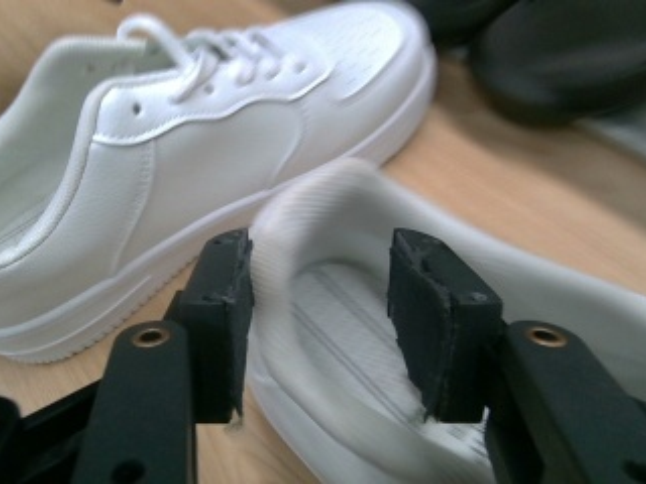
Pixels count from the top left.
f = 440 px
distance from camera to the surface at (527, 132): 26.2 centimetres.
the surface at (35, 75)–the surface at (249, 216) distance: 10.9 centimetres.
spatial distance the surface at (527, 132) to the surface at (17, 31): 40.8 centimetres.
